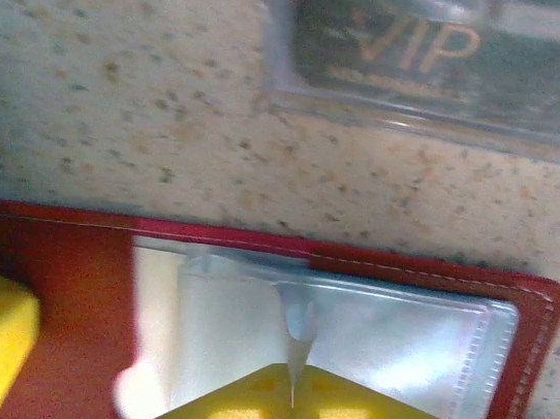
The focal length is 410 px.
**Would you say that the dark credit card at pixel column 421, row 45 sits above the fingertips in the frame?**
Yes

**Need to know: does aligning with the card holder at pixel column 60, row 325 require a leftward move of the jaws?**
Yes

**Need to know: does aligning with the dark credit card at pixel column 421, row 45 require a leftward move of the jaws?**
No

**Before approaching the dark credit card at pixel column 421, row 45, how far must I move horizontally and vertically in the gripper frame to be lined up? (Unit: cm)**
Right: 2.6 cm, up: 7.1 cm

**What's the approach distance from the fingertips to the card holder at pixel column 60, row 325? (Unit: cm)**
1.8 cm

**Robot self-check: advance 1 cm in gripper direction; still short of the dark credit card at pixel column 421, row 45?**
Yes

